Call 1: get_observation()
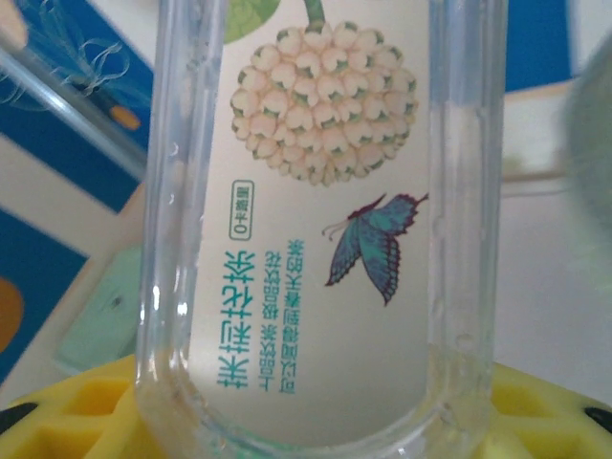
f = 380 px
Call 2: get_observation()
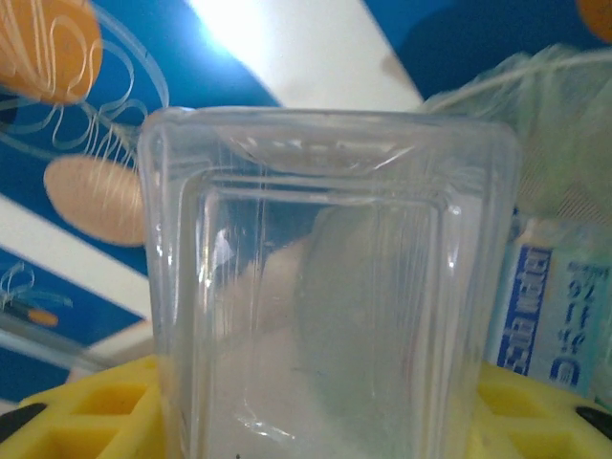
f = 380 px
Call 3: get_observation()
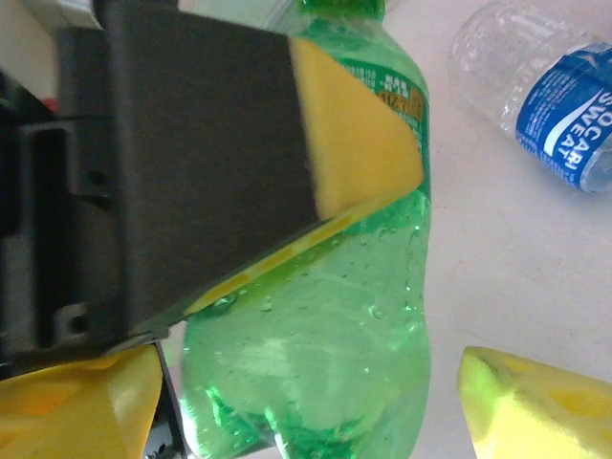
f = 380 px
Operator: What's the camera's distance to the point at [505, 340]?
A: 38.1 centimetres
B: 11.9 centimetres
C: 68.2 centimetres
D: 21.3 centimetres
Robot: D
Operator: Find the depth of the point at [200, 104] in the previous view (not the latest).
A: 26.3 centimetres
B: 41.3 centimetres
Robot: B
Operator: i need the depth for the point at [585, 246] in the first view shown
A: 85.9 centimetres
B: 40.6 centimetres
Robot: B
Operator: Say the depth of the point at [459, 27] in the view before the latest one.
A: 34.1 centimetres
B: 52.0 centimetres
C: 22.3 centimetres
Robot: A
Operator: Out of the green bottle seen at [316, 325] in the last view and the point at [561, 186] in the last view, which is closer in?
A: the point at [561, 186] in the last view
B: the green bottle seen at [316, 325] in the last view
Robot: B
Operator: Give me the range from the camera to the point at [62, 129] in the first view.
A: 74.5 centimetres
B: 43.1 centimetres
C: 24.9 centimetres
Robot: A
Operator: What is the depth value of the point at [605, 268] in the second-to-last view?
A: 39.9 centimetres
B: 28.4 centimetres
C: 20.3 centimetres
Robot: C
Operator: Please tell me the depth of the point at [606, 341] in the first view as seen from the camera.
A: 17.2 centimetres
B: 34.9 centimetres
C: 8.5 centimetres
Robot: B
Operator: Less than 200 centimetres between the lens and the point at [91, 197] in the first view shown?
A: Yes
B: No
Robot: A
